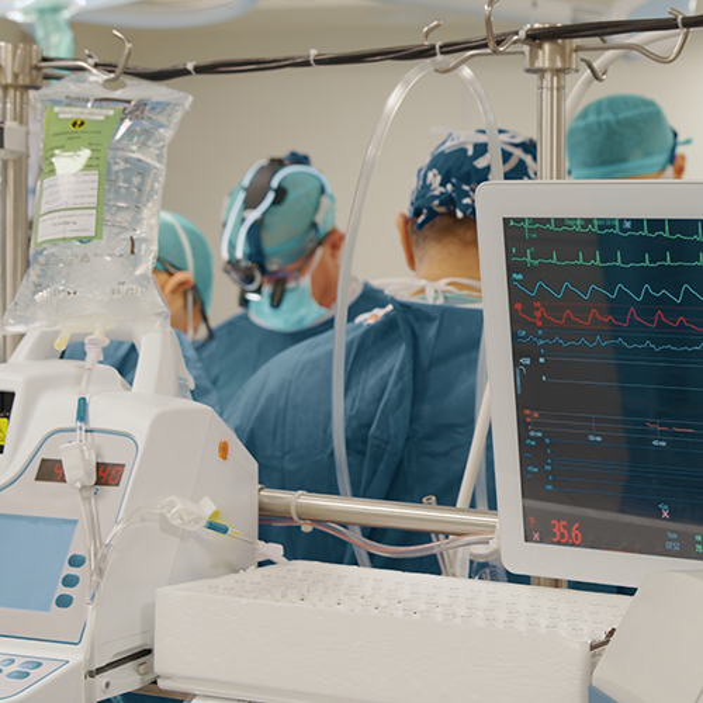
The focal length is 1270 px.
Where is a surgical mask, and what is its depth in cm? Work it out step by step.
Position in the image: (290, 305)
Edge pixels: (256, 322), (311, 293)
Size in the image = sqrt((311 - 256)**2 + (322 - 293)**2) = 62 px
Actual size ~ 13.9 cm
Depth = focal length * actual size / size in the image = 1270 * 13.9 / 62 = 284.7 cm
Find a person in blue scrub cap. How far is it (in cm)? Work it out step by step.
Position in the image: (392, 371)
Edge pixels: (300, 557), (502, 131)
Size in the image = sqrt((502 - 300)**2 + (557 - 131)**2) = 471 px
Actual size ~ 72.6 cm
Depth = focal length * actual size / size in the image = 1270 * 72.6 / 471 = 195.8 cm
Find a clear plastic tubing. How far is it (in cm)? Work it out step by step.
Position in the image: (353, 236)
Edge pixels: (362, 565), (437, 59)
Size in the image = sqrt((437 - 362)**2 + (565 - 59)**2) = 512 px
Actual size ~ 60.2 cm
Depth = focal length * actual size / size in the image = 1270 * 60.2 / 512 = 149.3 cm
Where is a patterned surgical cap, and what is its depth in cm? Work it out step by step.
Position in the image: (467, 173)
Edge pixels: (411, 203), (533, 139)
Size in the image = sqrt((533 - 411)**2 + (203 - 139)**2) = 138 px
Actual size ~ 21.7 cm
Depth = focal length * actual size / size in the image = 1270 * 21.7 / 138 = 199.7 cm
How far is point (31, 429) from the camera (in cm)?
127.1
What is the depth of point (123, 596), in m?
1.203
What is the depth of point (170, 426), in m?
1.249
